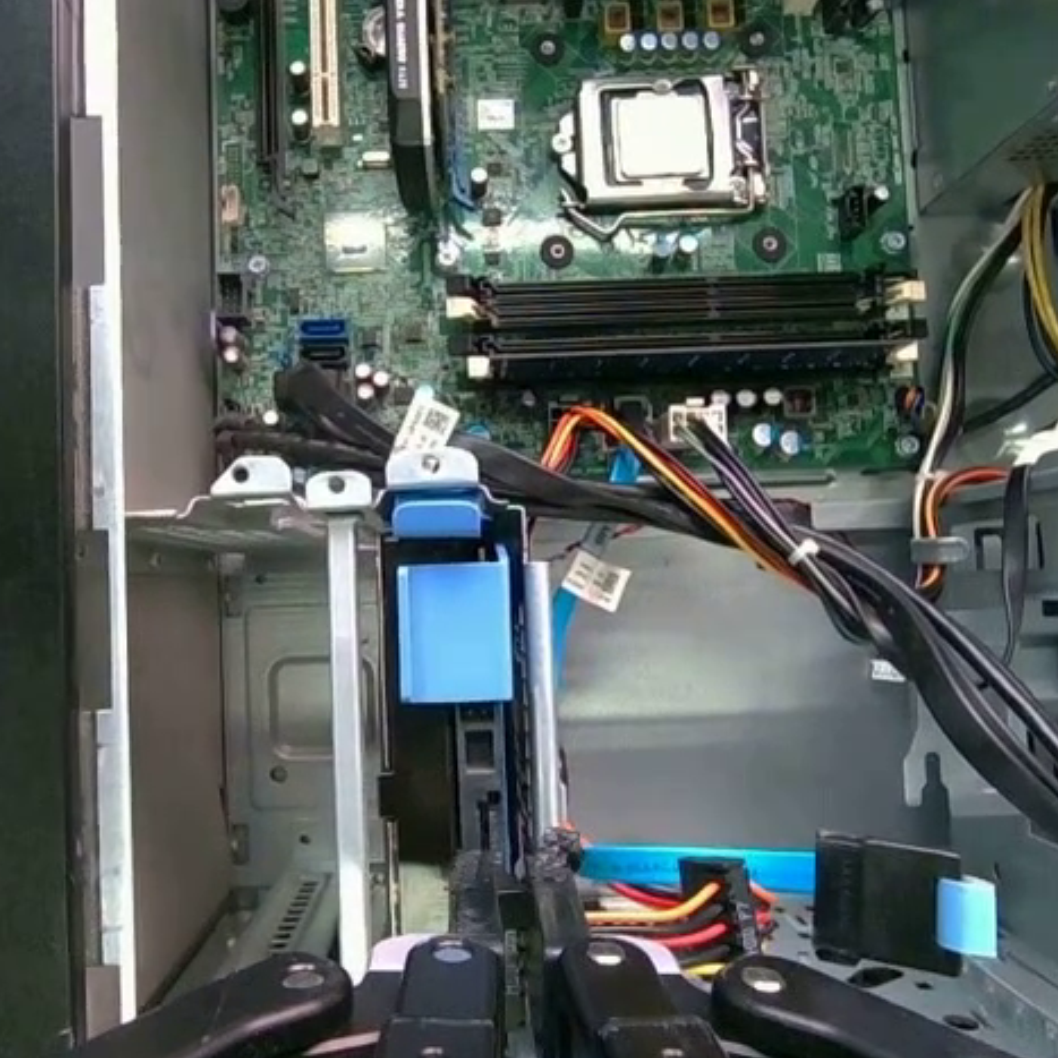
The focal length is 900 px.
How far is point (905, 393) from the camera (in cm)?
31.1
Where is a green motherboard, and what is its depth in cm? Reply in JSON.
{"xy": [320, 239], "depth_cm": 31.7}
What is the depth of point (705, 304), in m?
0.307
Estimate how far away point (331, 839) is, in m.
0.319
